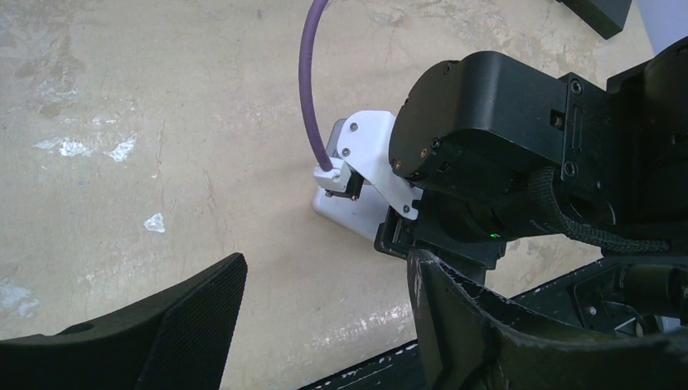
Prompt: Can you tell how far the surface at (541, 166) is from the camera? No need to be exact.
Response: 144 mm

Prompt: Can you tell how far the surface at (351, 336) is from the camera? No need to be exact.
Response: 351 mm

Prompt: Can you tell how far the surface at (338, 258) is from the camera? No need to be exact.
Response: 358 mm

